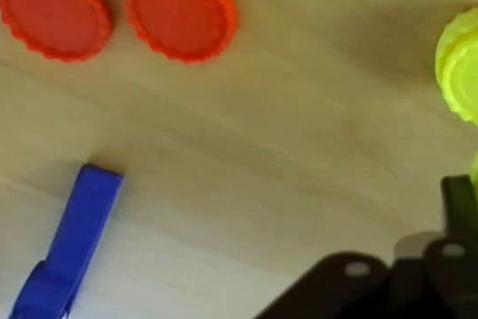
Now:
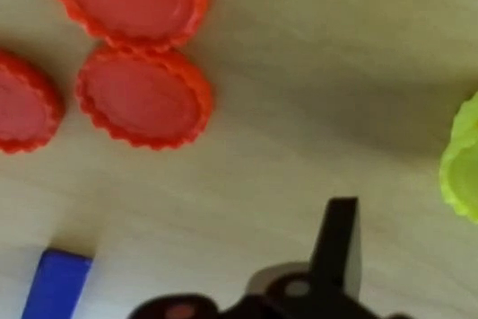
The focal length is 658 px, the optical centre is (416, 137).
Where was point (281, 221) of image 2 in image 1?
[288, 142]
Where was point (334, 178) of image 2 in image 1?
[335, 99]
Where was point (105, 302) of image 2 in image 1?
[132, 222]
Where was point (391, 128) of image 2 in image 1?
[384, 52]
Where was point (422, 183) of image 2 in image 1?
[408, 109]
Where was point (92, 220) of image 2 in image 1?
[127, 136]
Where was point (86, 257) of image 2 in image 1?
[118, 174]
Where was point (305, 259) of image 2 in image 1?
[307, 182]
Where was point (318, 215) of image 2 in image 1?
[320, 137]
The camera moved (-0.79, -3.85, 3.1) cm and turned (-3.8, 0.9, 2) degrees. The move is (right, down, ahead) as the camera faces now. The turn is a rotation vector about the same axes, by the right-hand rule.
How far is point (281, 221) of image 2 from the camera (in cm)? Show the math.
Same point in image 1: (288, 142)
Lens distortion: small
Corrected for the turn = (288, 142) rotated by (3.8, -0.9, -2) degrees = (277, 103)
Parallax in y = 103 - 221 = -118 px
Pixels from centre = 103 - 137 = -34 px
Depth = (focal length · move down - pixels from centre · move ahead) / parallax = (658 · (-3.85) - (-34) · 3.1) / (-118) = (-2533.3 - (-105.4)) / (-118) = -2427.9 / (-118) = 20.6 cm
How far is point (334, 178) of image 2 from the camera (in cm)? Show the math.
Same point in image 1: (335, 99)
Lens distortion: small
Corrected for the turn = (335, 99) rotated by (3.8, -0.9, -2) degrees = (322, 58)
Parallax in y = 58 - 178 = -120 px
Pixels from centre = 58 - 137 = -79 px
Depth = (focal length · move down - pixels from centre · move ahead) / parallax = (658 · (-3.85) - (-79) · 3.1) / (-120) = (-2533.3 - (-244.9)) / (-120) = -2288.4 / (-120) = 19.1 cm
